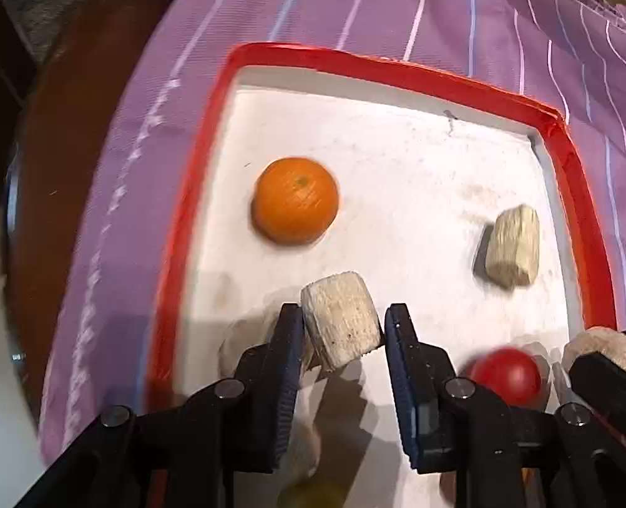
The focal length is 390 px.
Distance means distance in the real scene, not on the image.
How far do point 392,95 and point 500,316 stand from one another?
0.14 m

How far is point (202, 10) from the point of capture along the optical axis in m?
0.19

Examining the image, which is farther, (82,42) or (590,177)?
(82,42)

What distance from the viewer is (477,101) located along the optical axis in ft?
0.65

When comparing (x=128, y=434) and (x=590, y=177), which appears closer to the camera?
(x=128, y=434)

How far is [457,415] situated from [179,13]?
249mm

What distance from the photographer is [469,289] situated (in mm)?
177

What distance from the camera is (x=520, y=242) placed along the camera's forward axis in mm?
158

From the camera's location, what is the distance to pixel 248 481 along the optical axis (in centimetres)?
13.8

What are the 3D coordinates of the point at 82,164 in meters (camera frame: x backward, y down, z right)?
(-0.208, -0.053, -0.148)

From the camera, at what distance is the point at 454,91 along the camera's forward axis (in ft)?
0.64

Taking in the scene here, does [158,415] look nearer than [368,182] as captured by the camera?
Yes

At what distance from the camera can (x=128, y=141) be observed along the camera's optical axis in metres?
0.18

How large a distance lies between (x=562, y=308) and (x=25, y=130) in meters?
0.37

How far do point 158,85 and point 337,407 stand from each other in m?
0.19

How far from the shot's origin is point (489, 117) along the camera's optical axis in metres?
0.21

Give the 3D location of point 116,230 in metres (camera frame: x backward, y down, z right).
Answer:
(-0.171, -0.010, -0.097)

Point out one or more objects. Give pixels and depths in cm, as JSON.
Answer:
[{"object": "blurred greenish fruit", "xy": [313, 507], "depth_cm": 11.9}, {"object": "orange", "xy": [295, 201], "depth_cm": 15.1}, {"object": "tray", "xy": [397, 70], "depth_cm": 18.8}, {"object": "red fruit", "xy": [509, 373], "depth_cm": 13.8}]
